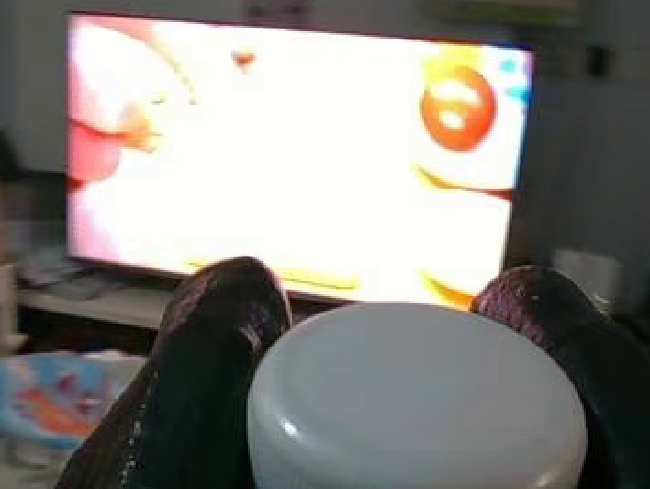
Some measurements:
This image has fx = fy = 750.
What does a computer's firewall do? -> Filters network traffic
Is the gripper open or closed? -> The gripper is open, with its fingers spread apart on either side of a round object.
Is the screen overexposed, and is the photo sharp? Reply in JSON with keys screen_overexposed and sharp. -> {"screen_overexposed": true, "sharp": false}
Measure the straight-line distance from the white cap at 414,460 to pixel 248,462. Measure in millimeters. -> about 15 millimetres
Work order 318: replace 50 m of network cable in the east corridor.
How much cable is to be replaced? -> 50 m
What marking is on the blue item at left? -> It has a blurry orange and red design on it.
